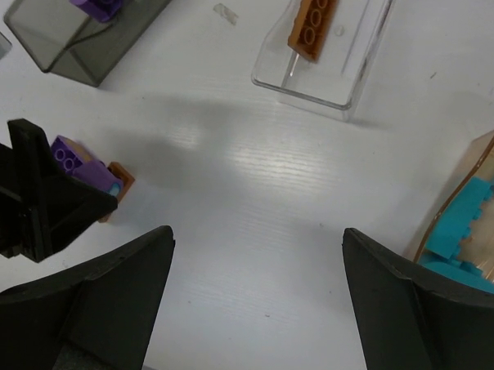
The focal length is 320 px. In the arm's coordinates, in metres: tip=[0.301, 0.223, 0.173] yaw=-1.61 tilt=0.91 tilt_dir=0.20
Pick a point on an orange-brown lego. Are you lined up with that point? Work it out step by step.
Orange-brown lego: at (313, 20)
Where the gripper would land if it went straight down: (312, 214)
Error right in the image: about 0.004 m
Error up in the image: about 0.171 m
Image right, in the arm's axes = (cos(yaw), sin(yaw)) = (cos(-1.61), sin(-1.61)) = (-0.039, -0.999)
Image up, in the arm's axes = (-sin(yaw), cos(yaw)) = (0.999, -0.039)
Move = error right * image right + error up * image up = 0.004 * (-0.039, -0.999) + 0.171 * (0.999, -0.039) = (0.171, -0.011) m
Goal = tip + move = (0.301, 0.223) + (0.171, -0.011) = (0.472, 0.212) m
Length of the move = sqrt(0.171^2 + (-0.011)^2) = 0.171 m
Lined up (within 0.02 m)? 0.171 >= 0.02, so no
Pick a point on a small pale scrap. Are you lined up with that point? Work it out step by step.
Small pale scrap: at (226, 15)
Where the gripper would land if it went straight down: (312, 214)
Error right in the image: about -0.085 m
Error up in the image: about 0.197 m
Image right, in the arm's axes = (cos(yaw), sin(yaw)) = (cos(-1.61), sin(-1.61)) = (-0.039, -0.999)
Image up, in the arm's axes = (-sin(yaw), cos(yaw)) = (0.999, -0.039)
Move = error right * image right + error up * image up = -0.085 * (-0.039, -0.999) + 0.197 * (0.999, -0.039) = (0.200, 0.077) m
Goal = tip + move = (0.301, 0.223) + (0.200, 0.077) = (0.501, 0.300) m
Length of the move = sqrt(0.200^2 + 0.077^2) = 0.214 m
Lined up (within 0.02 m)? 0.214 >= 0.02, so no
